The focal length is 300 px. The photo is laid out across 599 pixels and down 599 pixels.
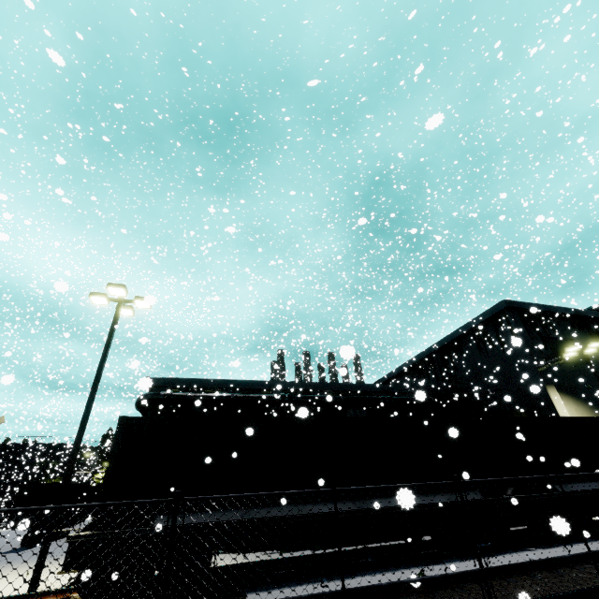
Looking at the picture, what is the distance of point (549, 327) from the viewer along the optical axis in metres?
28.5

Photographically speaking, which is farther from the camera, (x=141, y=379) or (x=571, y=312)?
(x=571, y=312)

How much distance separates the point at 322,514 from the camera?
8.45 m

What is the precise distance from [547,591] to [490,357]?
2664 centimetres

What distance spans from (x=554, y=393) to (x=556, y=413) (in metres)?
1.55

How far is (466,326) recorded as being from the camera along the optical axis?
30953mm

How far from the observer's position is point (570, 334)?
2875 cm

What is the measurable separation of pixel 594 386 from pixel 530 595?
28860mm

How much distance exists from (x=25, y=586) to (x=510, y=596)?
13.4 metres

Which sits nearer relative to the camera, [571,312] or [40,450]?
[571,312]

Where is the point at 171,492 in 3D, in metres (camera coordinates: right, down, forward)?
(-3.42, 5.17, 8.02)

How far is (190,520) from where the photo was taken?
767cm

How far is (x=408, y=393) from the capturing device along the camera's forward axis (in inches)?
1238

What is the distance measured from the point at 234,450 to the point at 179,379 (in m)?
18.7

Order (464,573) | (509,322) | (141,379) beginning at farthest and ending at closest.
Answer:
(509,322) > (464,573) > (141,379)

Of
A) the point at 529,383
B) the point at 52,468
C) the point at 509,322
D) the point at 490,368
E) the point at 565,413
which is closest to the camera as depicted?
the point at 565,413

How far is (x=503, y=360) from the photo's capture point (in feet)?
91.6

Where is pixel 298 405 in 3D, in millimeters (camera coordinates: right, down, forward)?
(-125, 9482, 26734)

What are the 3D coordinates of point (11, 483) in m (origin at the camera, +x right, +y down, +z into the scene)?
(-50.24, 32.10, 52.28)

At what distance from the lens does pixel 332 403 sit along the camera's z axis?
27.5 m

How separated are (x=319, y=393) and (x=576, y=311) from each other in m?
26.4

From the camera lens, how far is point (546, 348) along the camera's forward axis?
26.7m
